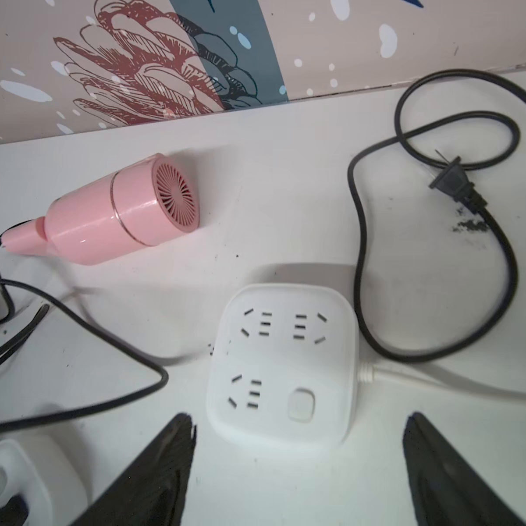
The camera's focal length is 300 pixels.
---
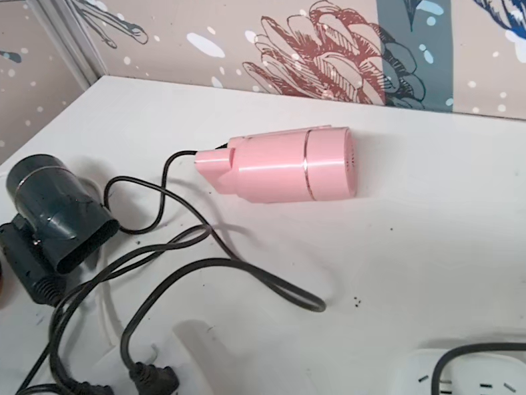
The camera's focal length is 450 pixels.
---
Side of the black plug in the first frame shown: right.
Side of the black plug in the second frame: left.
